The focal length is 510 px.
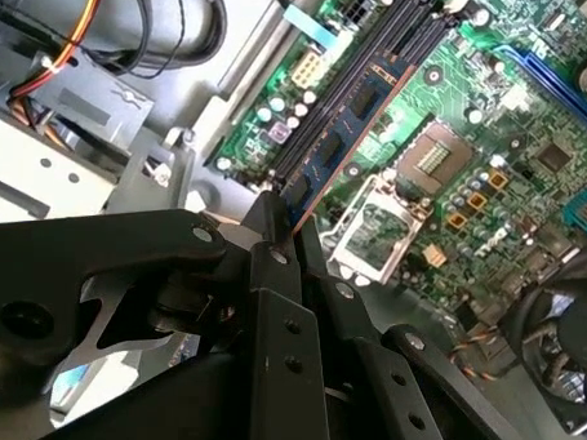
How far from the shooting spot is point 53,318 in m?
0.069

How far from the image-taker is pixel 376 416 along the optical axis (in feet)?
0.267

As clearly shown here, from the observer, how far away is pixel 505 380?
353 mm

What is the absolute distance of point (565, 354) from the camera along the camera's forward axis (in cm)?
30.3

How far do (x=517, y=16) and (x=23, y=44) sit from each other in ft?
0.887

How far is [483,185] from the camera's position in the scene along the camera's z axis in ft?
1.165

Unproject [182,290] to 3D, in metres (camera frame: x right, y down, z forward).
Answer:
(-0.023, 0.015, 0.106)

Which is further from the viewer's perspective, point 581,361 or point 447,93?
point 447,93

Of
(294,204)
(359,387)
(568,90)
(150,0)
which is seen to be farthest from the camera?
(568,90)

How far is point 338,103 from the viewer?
31.0 centimetres

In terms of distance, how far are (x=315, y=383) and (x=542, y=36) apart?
0.996 feet

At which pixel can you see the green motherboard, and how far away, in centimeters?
[467,140], 33.9 centimeters

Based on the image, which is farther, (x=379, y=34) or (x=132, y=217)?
(x=379, y=34)

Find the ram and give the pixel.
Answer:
[358, 112]

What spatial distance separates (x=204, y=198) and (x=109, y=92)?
112 mm

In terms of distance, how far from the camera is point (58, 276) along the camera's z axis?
3.02 inches

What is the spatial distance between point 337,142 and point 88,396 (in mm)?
165

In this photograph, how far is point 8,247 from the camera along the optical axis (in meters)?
0.077

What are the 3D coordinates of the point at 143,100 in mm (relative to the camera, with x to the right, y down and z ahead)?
(-77, -62, 261)
